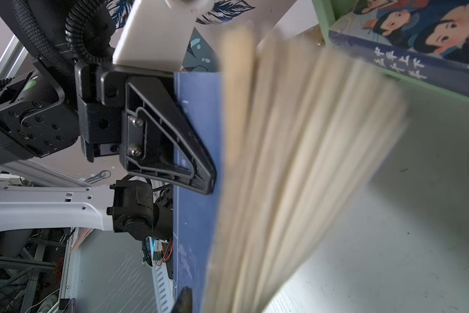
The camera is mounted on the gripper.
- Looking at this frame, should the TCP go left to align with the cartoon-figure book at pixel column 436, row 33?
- No
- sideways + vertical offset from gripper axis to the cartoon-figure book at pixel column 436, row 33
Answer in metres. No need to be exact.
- Move 0.16 m to the right and 0.10 m up.
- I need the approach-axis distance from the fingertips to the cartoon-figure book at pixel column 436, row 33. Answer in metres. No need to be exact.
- 0.11 m in the pointing direction.
